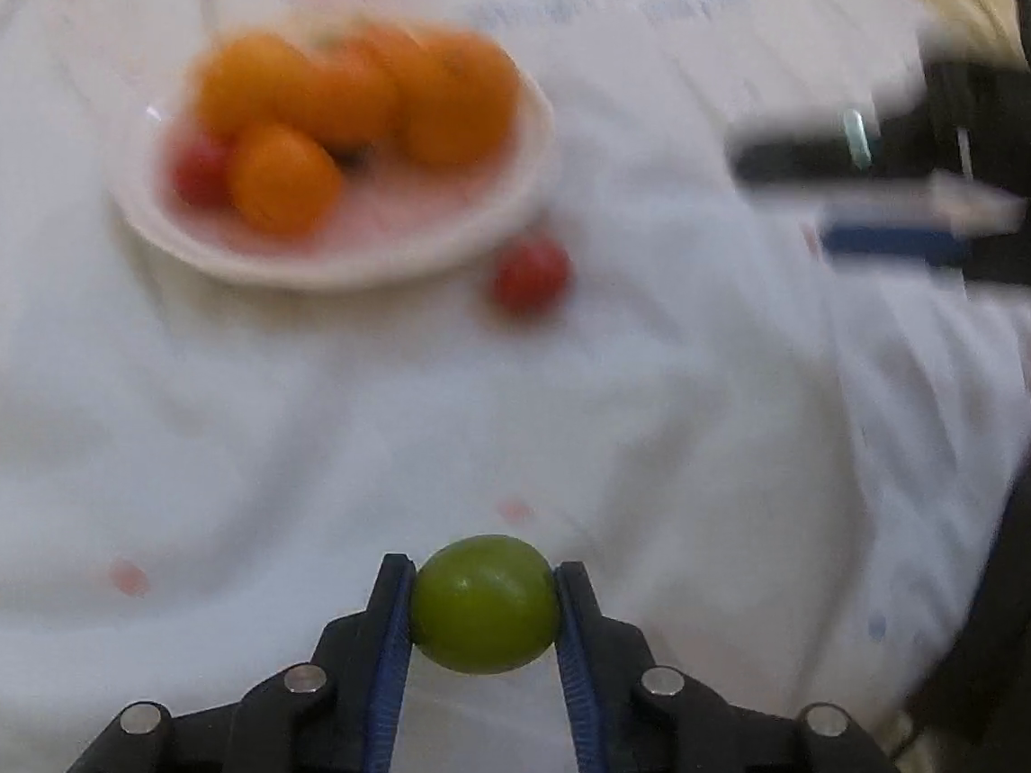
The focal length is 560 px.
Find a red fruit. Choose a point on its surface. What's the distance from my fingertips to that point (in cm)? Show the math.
Where the fingertips would meet: at (479, 580), depth ≈ 13.1 cm
Red fruit: at (534, 270), depth ≈ 19.6 cm
Ahead = object depth - fingertip depth = 19.6 - 13.1 = 6.5 cm
Right of the fingertips ≈ 2.0 cm
Down from the fingertips ≈ -9.5 cm
Straight-line distance = √(ahead² + right² + down²) = √(6.5² + 2.0² + (-9.5)²) = 11.7 cm
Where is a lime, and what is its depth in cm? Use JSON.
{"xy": [485, 598], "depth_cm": 10.4}
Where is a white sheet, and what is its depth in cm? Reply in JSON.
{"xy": [775, 453], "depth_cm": 19.1}
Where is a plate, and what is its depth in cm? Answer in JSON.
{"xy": [399, 220], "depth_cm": 21.8}
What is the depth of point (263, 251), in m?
0.196
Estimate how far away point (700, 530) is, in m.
0.179
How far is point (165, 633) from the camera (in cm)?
14.5
